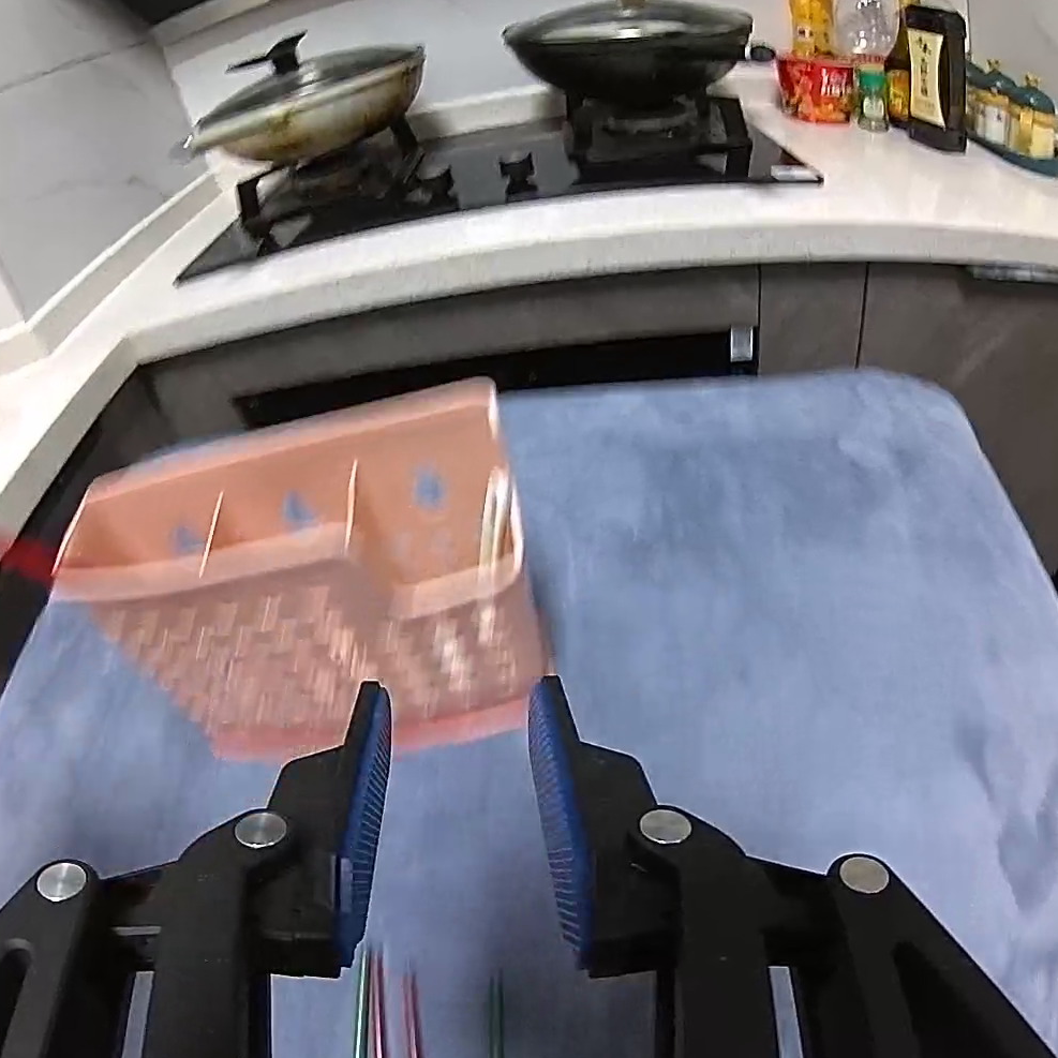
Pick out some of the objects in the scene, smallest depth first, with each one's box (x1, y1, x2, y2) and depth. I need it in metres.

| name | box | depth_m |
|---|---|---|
| pink plastic basket | [56, 381, 545, 758] | 0.223 |
| black gas stove | [181, 96, 822, 282] | 0.777 |

